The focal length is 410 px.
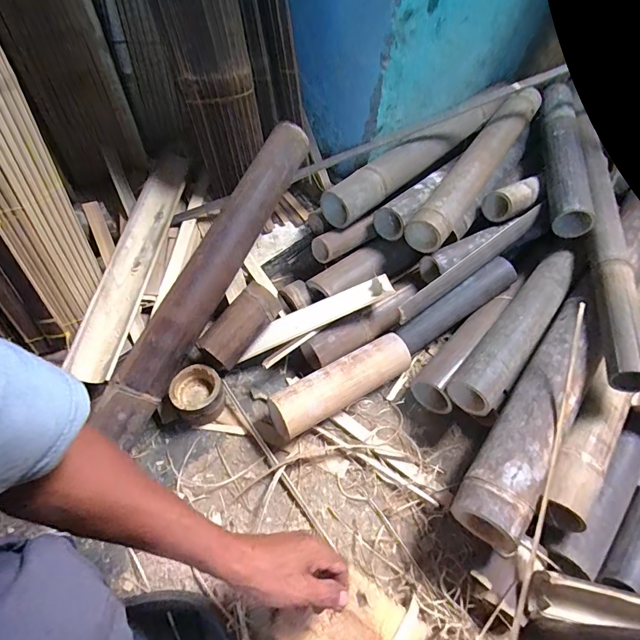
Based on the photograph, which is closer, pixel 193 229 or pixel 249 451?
pixel 249 451

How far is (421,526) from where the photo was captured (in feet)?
1.951

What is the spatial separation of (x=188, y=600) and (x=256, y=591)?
0.630ft

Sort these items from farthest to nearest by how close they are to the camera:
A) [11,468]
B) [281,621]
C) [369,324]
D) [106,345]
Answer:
[369,324], [106,345], [281,621], [11,468]

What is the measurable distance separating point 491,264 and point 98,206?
703 mm

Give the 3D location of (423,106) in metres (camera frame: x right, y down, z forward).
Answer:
(0.214, -0.443, 0.841)

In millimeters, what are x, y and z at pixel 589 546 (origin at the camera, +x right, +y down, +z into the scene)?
(353, 296, 536)

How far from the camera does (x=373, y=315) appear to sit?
713 millimetres

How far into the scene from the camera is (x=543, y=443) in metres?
0.523

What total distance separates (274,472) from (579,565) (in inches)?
16.49

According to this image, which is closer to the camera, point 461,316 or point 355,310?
point 355,310

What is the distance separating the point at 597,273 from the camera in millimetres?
636

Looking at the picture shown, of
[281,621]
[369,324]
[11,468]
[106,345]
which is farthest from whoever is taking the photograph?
[369,324]

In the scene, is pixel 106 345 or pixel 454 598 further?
pixel 106 345

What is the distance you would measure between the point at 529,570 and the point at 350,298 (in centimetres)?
43.9

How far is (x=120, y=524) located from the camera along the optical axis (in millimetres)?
361

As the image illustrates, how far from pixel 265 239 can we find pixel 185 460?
428 millimetres

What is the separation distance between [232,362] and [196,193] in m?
0.349

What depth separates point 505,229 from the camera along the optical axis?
0.734 meters

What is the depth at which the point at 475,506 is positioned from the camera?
1.614 ft

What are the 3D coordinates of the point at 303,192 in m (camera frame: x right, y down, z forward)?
(-0.035, -0.276, 0.877)

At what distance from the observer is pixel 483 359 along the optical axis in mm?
602

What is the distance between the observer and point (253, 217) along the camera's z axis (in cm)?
66.1
